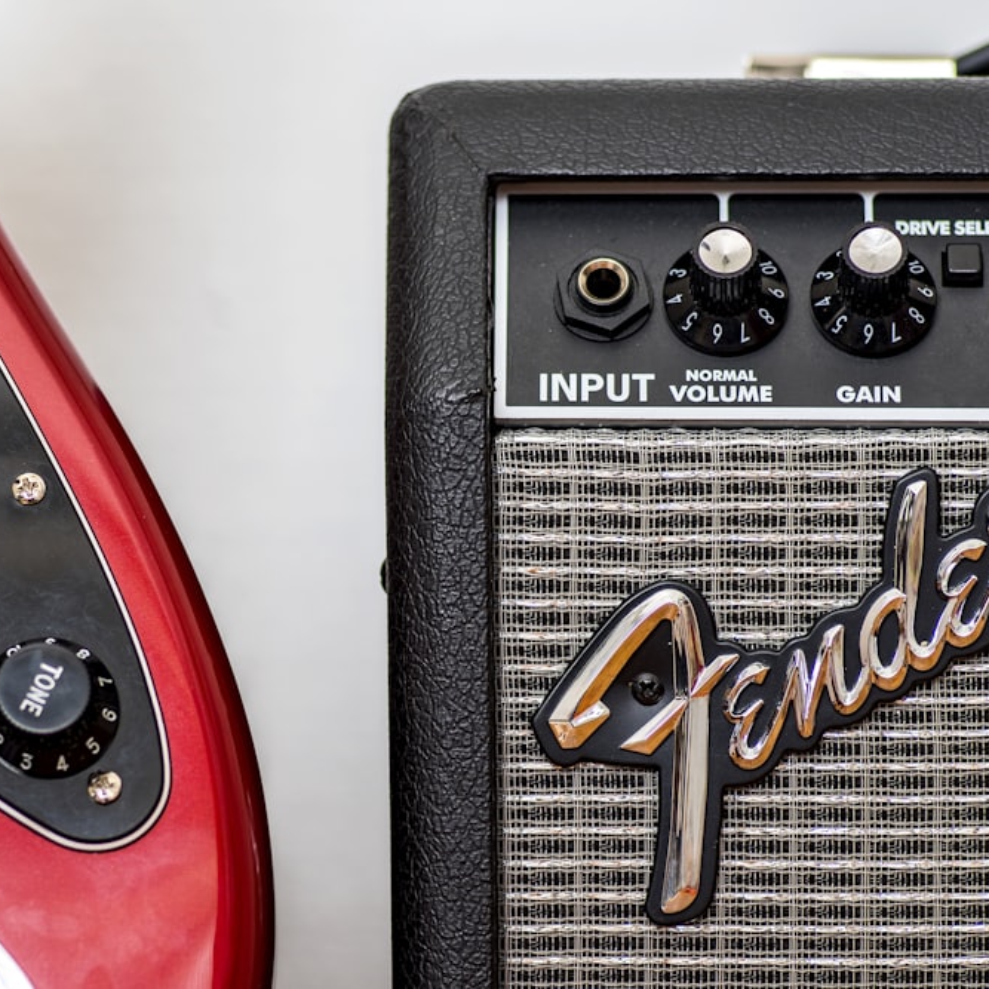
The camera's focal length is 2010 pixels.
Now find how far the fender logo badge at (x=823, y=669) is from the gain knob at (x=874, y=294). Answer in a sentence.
As the crow flies, the gain knob at (x=874, y=294) to the fender logo badge at (x=823, y=669) is 7.2 cm.
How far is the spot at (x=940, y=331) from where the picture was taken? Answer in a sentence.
The photo places the spot at (x=940, y=331) at a depth of 39.0 cm.
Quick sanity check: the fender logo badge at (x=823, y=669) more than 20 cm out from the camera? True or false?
true
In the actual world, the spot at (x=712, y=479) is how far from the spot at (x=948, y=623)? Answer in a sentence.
The spot at (x=712, y=479) and the spot at (x=948, y=623) sit about 5.2 cm from each other.
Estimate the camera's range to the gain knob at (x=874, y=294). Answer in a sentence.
In camera coordinates, the gain knob at (x=874, y=294) has a depth of 38.4 cm.
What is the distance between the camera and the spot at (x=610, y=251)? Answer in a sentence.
Seen from the camera, the spot at (x=610, y=251) lies at a depth of 39.4 cm.
